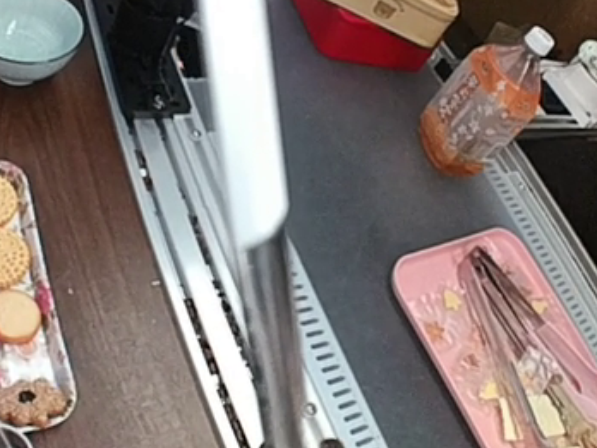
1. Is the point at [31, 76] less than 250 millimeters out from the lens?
no
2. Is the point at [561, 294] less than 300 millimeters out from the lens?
no
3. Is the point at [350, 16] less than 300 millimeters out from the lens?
no
